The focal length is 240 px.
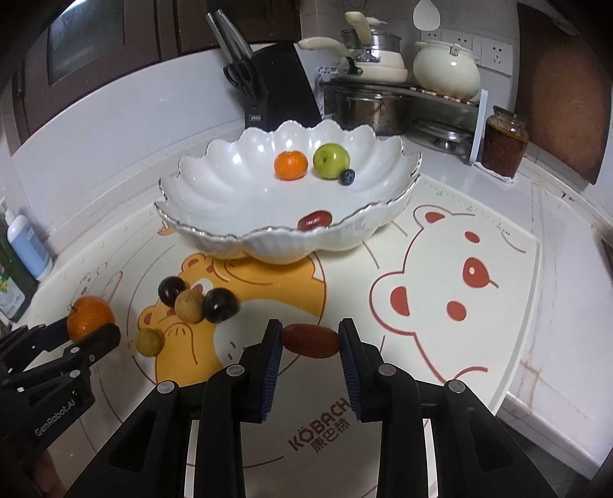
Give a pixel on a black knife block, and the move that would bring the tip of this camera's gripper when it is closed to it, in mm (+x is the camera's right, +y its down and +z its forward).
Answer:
(280, 96), offset (-58, -356, 238)

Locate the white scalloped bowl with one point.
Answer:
[268, 245]

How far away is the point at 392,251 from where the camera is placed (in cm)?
21.5

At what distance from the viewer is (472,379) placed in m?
0.123

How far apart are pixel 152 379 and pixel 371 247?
22.4 cm

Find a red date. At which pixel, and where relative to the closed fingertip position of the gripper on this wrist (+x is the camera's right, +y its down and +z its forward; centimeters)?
[311,341], offset (0.0, 0.2, -1.7)

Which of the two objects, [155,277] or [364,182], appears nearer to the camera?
[155,277]

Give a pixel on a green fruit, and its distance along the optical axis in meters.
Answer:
(330, 161), 0.277 meters

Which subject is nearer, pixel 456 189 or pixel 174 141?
pixel 456 189

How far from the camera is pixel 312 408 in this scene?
0.126m

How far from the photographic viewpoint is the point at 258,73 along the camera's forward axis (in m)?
0.311

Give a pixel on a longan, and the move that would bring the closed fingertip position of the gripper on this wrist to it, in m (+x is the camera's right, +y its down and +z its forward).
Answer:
(189, 305), offset (-0.091, -0.005, 0.029)

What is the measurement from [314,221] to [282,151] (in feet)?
0.587

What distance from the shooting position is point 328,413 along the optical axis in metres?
0.123

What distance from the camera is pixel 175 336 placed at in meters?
0.164

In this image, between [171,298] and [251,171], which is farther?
[251,171]

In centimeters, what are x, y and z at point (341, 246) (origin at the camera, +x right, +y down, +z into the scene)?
(2.4, -1.3, 17.8)

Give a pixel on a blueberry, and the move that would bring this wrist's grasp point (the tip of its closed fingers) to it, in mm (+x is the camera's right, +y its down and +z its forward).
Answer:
[348,176], offset (46, -144, 148)

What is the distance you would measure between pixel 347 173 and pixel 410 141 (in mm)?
324

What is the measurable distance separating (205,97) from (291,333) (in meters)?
0.503

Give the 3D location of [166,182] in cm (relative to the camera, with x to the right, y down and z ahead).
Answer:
(-15.8, -8.9, 21.5)

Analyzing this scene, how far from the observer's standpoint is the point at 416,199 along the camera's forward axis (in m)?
0.280

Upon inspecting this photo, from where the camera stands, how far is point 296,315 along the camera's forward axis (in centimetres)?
17.5
